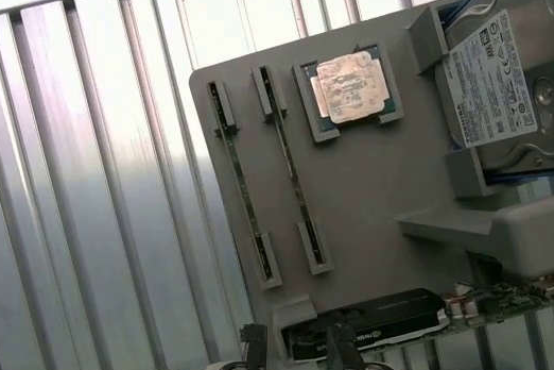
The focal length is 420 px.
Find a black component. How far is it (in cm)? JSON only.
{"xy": [405, 313], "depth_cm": 23.5}
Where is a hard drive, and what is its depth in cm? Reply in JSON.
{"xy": [525, 74], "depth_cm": 20.1}
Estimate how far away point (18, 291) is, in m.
0.303
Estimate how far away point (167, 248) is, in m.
0.304
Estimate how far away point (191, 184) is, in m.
0.304
